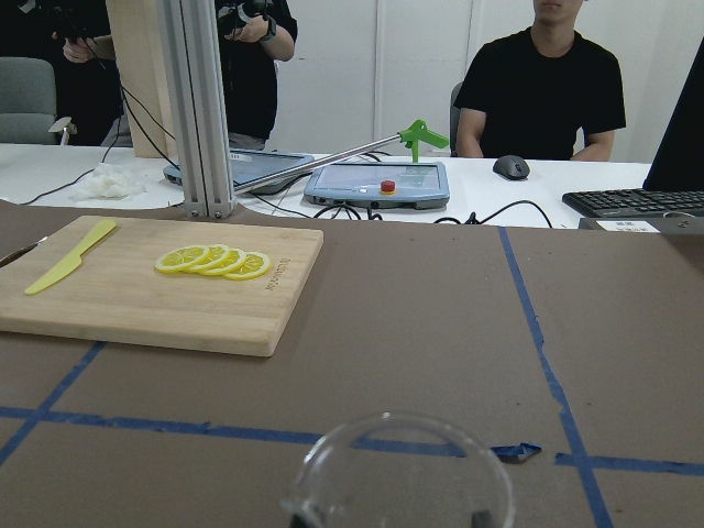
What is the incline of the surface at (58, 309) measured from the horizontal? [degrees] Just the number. 0
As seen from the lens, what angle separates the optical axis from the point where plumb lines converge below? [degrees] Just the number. 62
